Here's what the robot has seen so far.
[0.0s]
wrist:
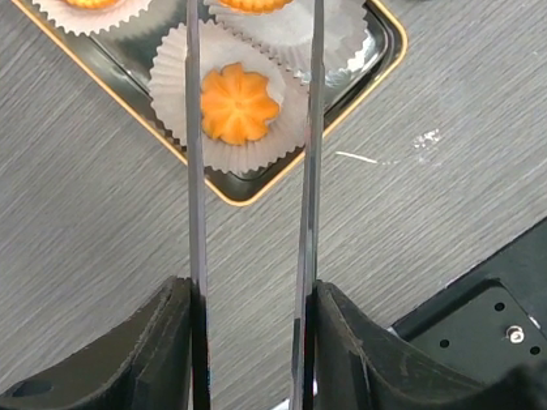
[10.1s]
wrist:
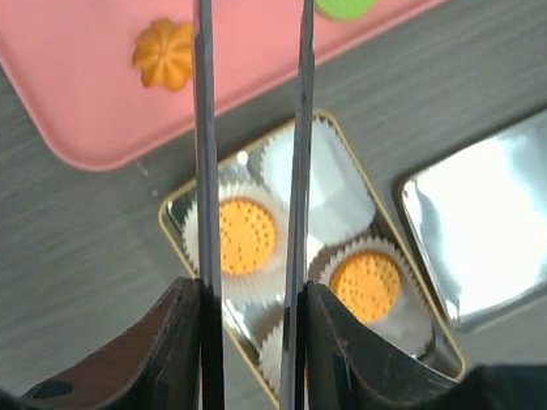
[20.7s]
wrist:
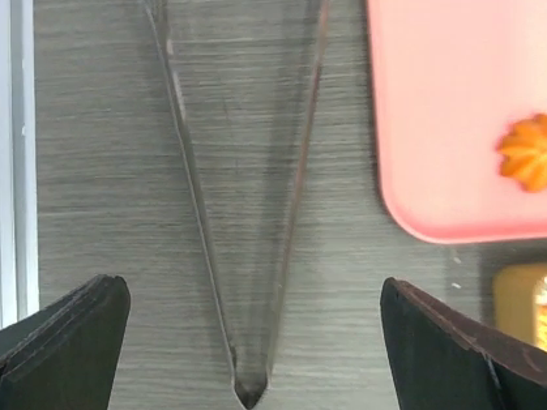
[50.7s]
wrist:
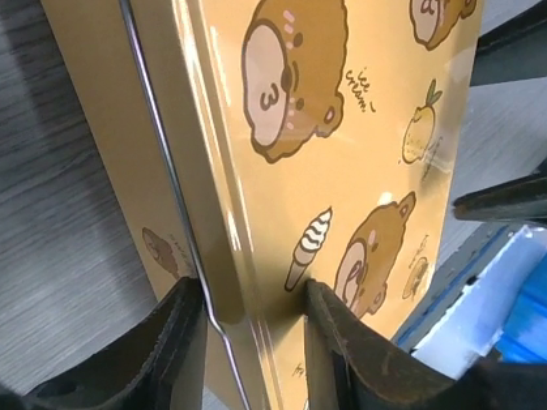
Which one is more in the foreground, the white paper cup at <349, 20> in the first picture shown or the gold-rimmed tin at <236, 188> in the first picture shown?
Looks like the white paper cup.
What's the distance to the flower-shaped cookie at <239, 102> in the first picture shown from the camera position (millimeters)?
Somewhere near 272 mm.
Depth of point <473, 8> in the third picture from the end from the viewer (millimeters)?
339 mm or so.
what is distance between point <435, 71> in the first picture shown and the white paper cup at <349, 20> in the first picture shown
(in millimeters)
It's about 59 mm.
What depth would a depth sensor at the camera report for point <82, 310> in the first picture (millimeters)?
Depth: 329 mm.
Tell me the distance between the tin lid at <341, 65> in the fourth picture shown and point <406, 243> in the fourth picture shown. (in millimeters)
Best guess: 92 mm.
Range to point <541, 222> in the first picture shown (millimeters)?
Looks like 304 mm.
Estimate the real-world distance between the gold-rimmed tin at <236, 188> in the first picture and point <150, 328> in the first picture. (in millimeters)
Looks like 202 mm.
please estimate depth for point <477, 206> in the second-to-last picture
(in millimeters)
Depth: 289 mm.
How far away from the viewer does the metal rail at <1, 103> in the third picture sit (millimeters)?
Depth: 305 mm.
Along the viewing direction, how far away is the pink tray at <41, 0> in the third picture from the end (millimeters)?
About 307 mm.
